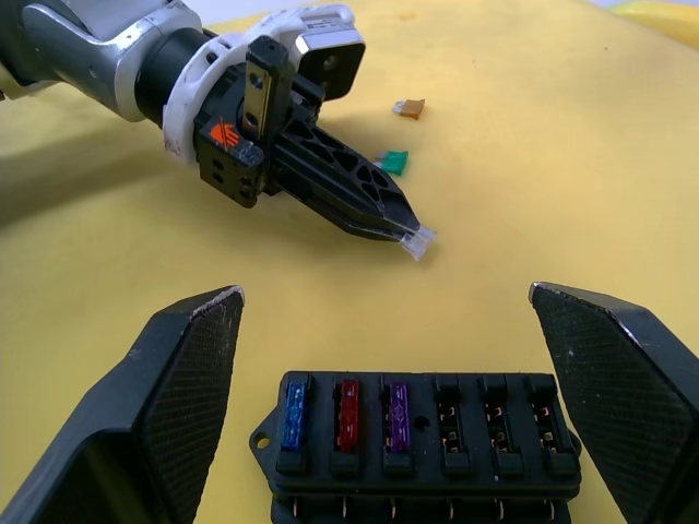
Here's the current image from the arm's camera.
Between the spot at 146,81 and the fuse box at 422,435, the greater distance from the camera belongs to the spot at 146,81.
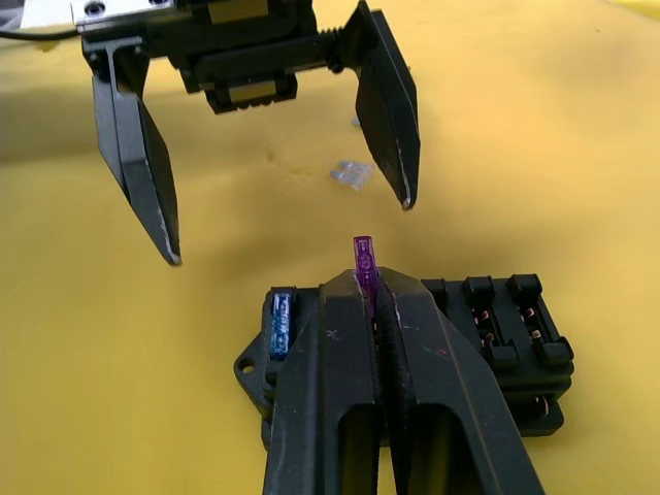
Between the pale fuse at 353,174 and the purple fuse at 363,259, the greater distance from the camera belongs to the pale fuse.
